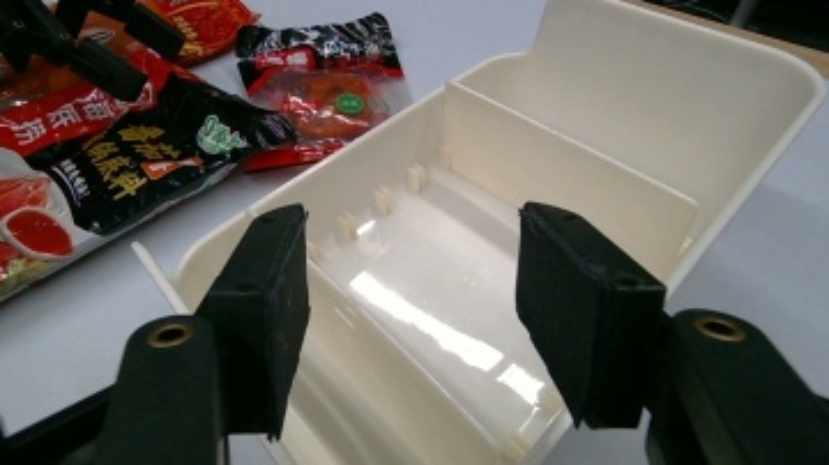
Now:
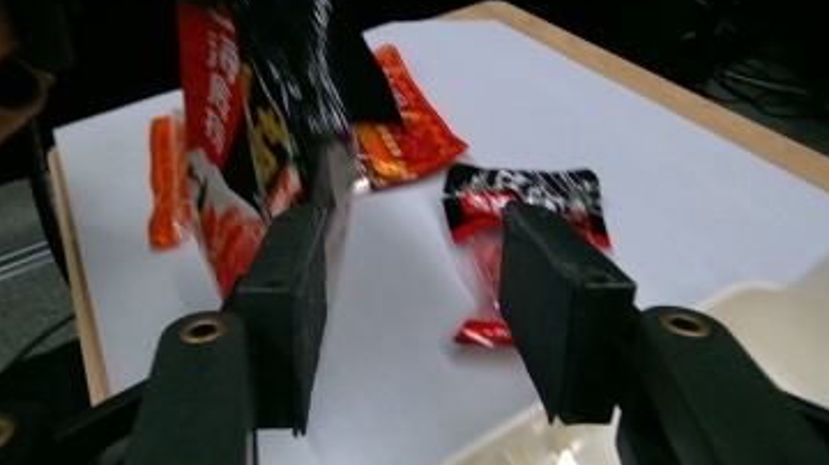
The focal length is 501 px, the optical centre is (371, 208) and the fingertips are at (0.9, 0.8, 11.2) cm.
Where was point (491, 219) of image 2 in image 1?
[282, 68]
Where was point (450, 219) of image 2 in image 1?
[245, 79]
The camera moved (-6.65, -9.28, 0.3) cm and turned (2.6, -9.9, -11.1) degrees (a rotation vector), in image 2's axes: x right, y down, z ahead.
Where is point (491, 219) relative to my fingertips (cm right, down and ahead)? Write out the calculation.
Same point in image 1: (282, 68)
Lens distortion: small
With the camera's turn undone = (282, 68) rotated by (-2.6, 9.9, 11.1) degrees = (395, 88)
Parallax in y = 88 - 219 = -131 px
Pixels from centre = 88 - 208 = -120 px
Depth = (focal length × move down - pixels from centre × move ahead) / parallax = (501 × (-9.28) - (-120) × 0.3) / (-131) = (-4649.28 - (-36)) / (-131) = -4613.28 / (-131) = 35.2 cm
Right of the camera = (x - centre x) × depth / focal length = (491 - 371) × 35.2 / 501 = 8.4 cm
Down from the camera = (y - centre y) × depth / focal length = (219 - 208) × 35.2 / 501 = 0.8 cm
Offset = (right, down, depth) - fingertips = (8.4, 0.8, 35.2) - (0.9, 0.8, 11.2) = (7.5, 0.0, 24.0) cm
Between the fingers? no
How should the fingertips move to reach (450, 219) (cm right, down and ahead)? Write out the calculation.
Same point in image 1: (245, 79)
Lens distortion: small
With the camera's turn undone = (245, 79) rotated by (-2.6, 9.9, 11.1) degrees = (358, 93)
Parallax in y = 93 - 219 = -126 px
Pixels from centre = 93 - 208 = -115 px
Depth = (focal length × move down - pixels from centre × move ahead) / parallax = (501 × (-9.28) - (-115) × 0.3) / (-126) = (-4649.28 - (-34.5)) / (-126) = -4614.78 / (-126) = 36.6 cm
Right of the camera = (x - centre x) × depth / focal length = (450 - 371) × 36.6 / 501 = 5.8 cm
Down from the camera = (y - centre y) × depth / focal length = (219 - 208) × 36.6 / 501 = 0.8 cm
Offset = (right, down, depth) - fingertips = (5.8, 0.8, 36.6) - (0.9, 0.8, 11.2) = (4.9, 0.0, 25.4) cm
Between the fingers? no
